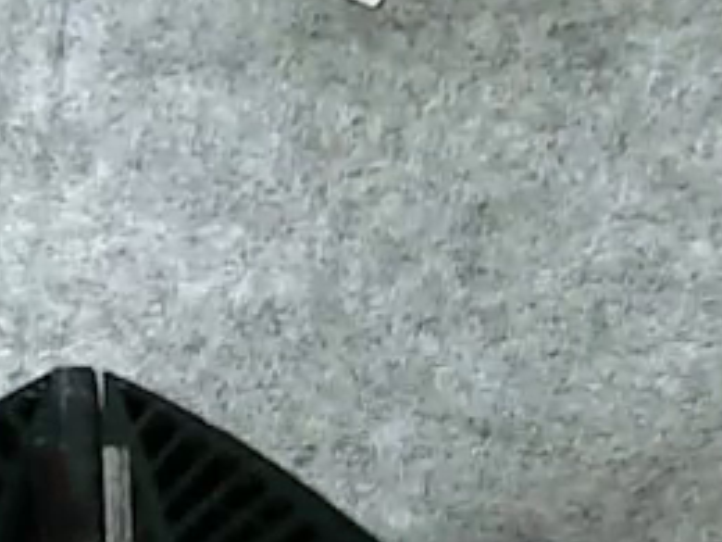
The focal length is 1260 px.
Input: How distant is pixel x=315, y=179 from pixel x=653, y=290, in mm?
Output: approx. 55mm
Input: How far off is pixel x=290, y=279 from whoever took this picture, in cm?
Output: approx. 18.5cm
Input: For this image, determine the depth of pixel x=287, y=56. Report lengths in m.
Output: approx. 0.166m
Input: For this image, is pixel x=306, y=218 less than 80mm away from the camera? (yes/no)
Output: no
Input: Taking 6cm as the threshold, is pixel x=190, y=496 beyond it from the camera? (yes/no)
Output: yes
